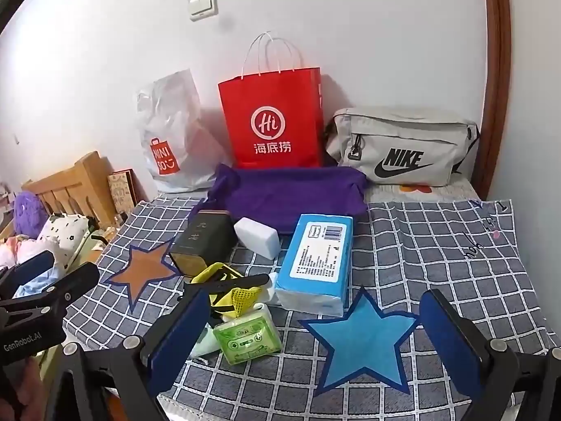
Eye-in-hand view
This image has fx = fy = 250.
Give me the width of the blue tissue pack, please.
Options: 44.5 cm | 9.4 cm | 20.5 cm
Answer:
9.4 cm
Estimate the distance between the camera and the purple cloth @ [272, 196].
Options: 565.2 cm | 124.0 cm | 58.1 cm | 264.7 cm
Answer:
58.1 cm
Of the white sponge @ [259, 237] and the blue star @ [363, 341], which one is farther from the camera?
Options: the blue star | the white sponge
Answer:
the white sponge
